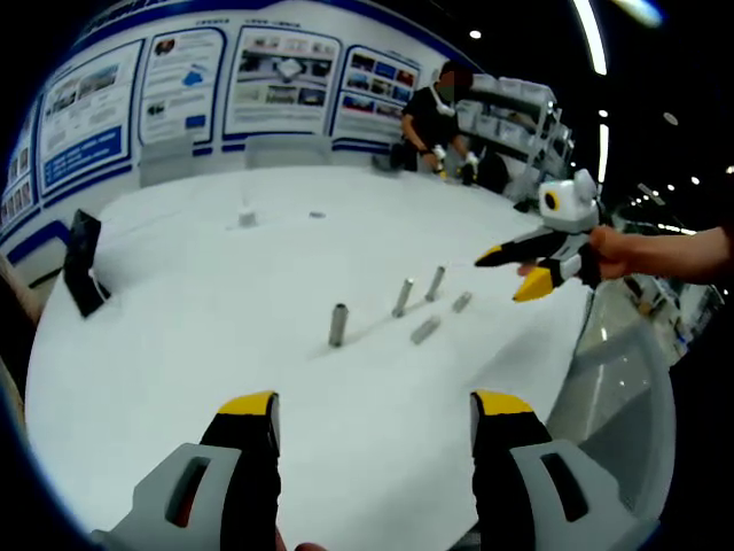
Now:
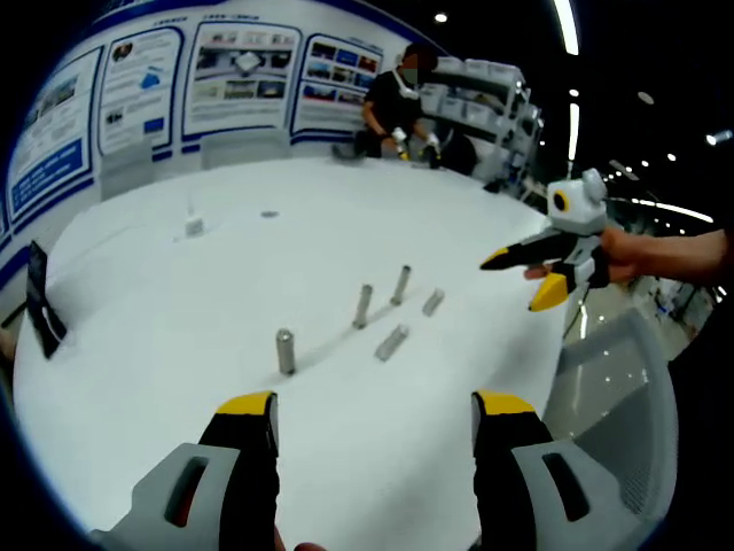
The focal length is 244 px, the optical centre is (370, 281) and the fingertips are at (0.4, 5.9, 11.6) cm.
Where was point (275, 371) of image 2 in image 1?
[324, 342]
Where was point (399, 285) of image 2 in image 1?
[434, 283]
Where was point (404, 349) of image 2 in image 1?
[435, 338]
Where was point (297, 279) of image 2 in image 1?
[344, 271]
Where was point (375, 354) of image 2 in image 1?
[410, 338]
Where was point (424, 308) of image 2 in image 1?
[454, 305]
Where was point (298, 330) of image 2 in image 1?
[351, 307]
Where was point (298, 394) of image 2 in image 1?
[342, 364]
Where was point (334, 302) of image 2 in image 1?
[376, 293]
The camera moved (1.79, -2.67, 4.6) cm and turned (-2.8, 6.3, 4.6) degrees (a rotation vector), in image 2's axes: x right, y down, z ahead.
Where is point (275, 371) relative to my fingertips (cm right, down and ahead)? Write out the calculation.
Same point in image 1: (324, 342)
Lens distortion: too large to triangulate
Depth by eye ≈ 21.9 cm
Right of the camera ≈ -9.5 cm
Down from the camera ≈ 9.0 cm
From the fingertips = (right, down, depth) − fingertips = (-9.5, 9.0, 21.9) − (0.4, 5.9, 11.6) = (-9.9, 3.1, 10.3) cm
Between the fingers? no
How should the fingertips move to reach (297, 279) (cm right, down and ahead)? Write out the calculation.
Same point in image 1: (344, 271)
Lens distortion: too large to triangulate
Depth by eye ≈ 33.5 cm
Right of the camera ≈ -10.3 cm
Down from the camera ≈ -0.3 cm
From the fingertips = (right, down, depth) − fingertips = (-10.3, -0.3, 33.5) − (0.4, 5.9, 11.6) = (-10.7, -6.2, 21.9) cm
Between the fingers? no
